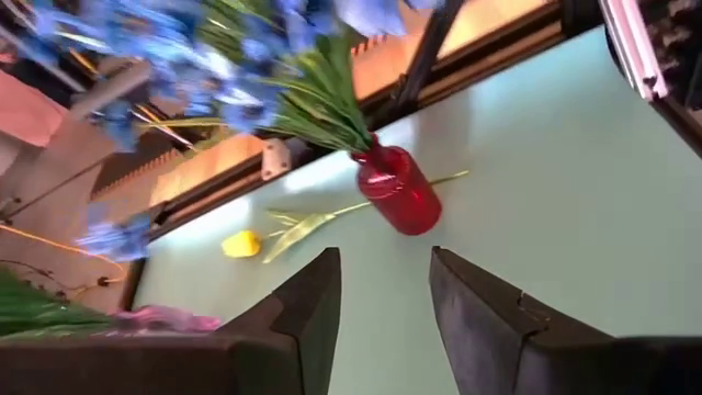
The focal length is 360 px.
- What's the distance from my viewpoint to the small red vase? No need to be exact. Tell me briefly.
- About 315 millimetres from the camera.
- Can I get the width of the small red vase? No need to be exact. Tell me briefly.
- Best guess: 54 millimetres.
